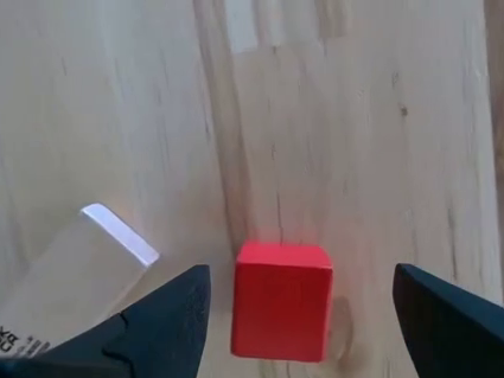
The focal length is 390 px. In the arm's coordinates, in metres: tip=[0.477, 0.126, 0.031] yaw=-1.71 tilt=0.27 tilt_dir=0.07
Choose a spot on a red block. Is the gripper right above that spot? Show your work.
Red block: at (284, 273)
Spot straight below the gripper: (305, 275)
Gap right in the picture ≈ -0.007 m
Gap up in the picture ≈ 0.000 m
Picture right, in the arm's axes = (cos(yaw), sin(yaw)) = (cos(-1.71), sin(-1.71)) = (-0.139, -0.990)
Picture up, in the arm's axes = (-sin(yaw), cos(yaw)) = (0.990, -0.139)
Move = gap right * picture right + gap up * picture up = -0.007 * (-0.139, -0.990) + 0.000 * (0.990, -0.139) = (0.001, 0.007) m
Goal = tip + move = (0.477, 0.126) + (0.001, 0.007) = (0.478, 0.133) m
Length of the move = sqrt(0.001^2 + 0.007^2) = 0.007 m
Lined up (within 0.02 m)? 0.007 < 0.02, so yes
